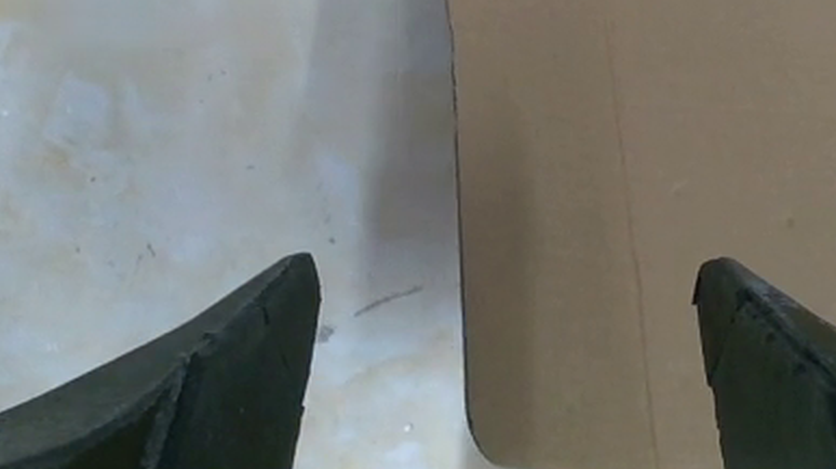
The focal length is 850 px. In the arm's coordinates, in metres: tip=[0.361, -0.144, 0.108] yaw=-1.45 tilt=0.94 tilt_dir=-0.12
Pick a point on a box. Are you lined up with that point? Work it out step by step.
Box: pixel (819, 5)
Spot straight below the gripper: (472, 269)
Offset right in the image ≈ 0.120 m
Offset up in the image ≈ 0.074 m
Image right, in the arm's axes = (cos(yaw), sin(yaw)) = (cos(-1.45), sin(-1.45)) = (0.121, -0.993)
Image up, in the arm's axes = (-sin(yaw), cos(yaw)) = (0.993, 0.121)
Move = offset right × image right + offset up × image up = 0.120 × (0.121, -0.993) + 0.074 × (0.993, 0.121) = (0.088, -0.110) m
Goal = tip + move = (0.361, -0.144) + (0.088, -0.110) = (0.449, -0.254) m
Length of the move = √(0.088² + (-0.110)²) = 0.141 m
Lined up (within 0.02 m)? 0.141 ≥ 0.02, so no
